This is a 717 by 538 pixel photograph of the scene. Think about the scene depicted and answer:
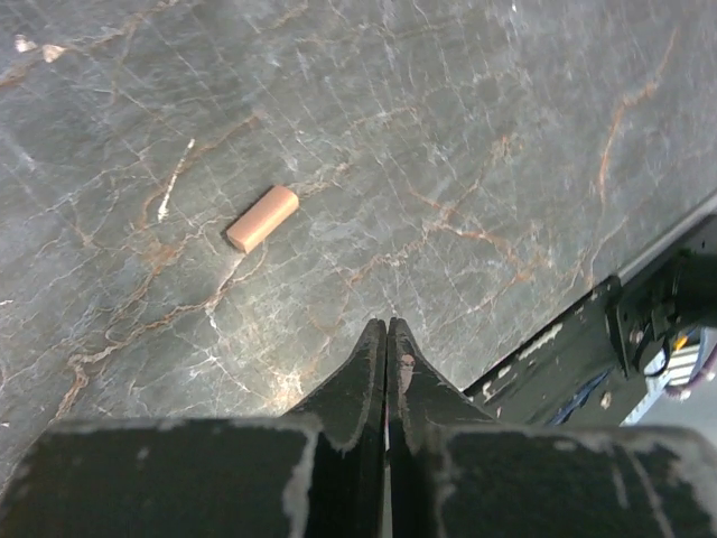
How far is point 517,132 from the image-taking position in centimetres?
28.4

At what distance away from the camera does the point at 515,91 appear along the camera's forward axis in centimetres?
28.1

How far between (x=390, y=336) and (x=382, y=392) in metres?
0.036

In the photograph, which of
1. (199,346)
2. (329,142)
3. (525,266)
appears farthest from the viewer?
(525,266)

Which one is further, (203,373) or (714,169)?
(714,169)

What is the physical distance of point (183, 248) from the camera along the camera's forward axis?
0.190 metres

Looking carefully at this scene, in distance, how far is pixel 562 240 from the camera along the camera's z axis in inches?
12.42

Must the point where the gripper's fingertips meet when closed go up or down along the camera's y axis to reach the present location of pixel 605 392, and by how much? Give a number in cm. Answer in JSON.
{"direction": "down", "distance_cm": 7.4}

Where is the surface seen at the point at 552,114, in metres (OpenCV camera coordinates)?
(0.125, -0.099, 0.301)

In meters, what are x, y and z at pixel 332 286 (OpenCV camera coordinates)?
(-0.012, 0.008, 0.225)

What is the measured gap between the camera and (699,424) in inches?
17.71

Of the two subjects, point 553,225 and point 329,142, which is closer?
point 329,142

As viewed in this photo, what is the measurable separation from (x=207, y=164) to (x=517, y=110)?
0.185 meters

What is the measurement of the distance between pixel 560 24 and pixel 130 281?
0.291 meters

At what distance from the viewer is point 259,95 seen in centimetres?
20.1

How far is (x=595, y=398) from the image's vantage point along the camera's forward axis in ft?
1.126

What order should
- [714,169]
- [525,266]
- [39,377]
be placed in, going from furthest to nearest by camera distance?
[714,169] → [525,266] → [39,377]

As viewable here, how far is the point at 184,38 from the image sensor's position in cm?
18.5

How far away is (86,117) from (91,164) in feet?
0.052

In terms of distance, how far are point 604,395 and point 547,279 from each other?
0.374ft

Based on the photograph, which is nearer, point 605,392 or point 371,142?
point 371,142

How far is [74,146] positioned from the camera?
0.557 feet

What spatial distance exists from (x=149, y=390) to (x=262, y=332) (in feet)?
0.156

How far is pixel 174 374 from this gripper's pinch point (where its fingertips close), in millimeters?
93

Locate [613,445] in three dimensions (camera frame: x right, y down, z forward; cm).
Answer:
(1.8, 1.2, 3.2)

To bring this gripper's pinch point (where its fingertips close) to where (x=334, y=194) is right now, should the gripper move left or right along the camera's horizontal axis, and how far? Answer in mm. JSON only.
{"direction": "left", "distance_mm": 20}

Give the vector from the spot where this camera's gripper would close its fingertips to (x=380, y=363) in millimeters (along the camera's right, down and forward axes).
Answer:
(-4, 2, -43)
